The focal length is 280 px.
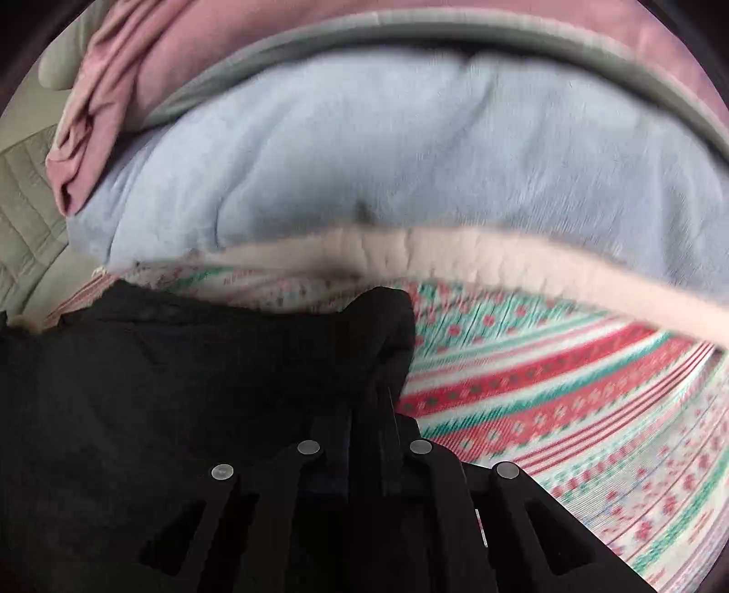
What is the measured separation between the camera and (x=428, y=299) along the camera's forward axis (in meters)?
0.191

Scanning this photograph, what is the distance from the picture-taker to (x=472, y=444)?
13.4 centimetres

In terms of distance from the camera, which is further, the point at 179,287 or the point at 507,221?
the point at 179,287

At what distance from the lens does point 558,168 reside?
97 millimetres

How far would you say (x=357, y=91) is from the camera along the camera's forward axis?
117 millimetres

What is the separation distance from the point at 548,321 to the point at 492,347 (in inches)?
1.90

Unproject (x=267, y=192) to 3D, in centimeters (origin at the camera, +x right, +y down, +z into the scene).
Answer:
(-6.3, -7.9, 15.9)

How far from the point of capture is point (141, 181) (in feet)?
0.600

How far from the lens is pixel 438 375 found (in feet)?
0.528

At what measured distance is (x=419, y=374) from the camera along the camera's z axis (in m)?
0.163

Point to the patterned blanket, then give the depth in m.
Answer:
(546, 388), 0.143 m

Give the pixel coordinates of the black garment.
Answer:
(182,365)

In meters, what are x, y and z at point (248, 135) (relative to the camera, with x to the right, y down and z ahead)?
(-0.079, -0.122, 0.148)

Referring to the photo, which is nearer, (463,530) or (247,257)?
(463,530)

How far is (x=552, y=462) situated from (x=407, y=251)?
0.154 meters

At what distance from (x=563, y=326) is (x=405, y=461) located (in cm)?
15.1

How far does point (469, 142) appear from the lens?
10.9 centimetres

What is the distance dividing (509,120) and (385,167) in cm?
6.9

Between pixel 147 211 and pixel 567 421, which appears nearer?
pixel 567 421
